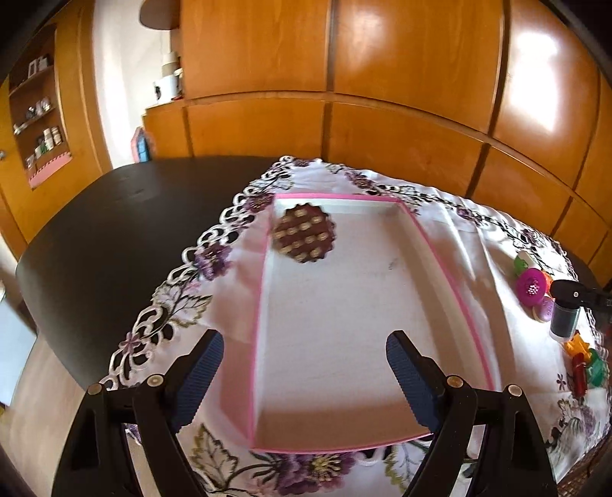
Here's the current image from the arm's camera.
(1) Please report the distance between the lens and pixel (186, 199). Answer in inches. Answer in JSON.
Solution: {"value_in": 14.8}
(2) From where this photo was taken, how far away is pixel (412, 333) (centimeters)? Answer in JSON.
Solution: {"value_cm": 20.0}
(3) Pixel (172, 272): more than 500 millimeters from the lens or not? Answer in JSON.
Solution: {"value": false}
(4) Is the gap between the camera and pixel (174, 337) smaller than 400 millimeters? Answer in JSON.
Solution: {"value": true}
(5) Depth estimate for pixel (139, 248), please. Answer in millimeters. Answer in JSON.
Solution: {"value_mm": 284}
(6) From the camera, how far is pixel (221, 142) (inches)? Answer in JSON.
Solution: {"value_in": 21.2}
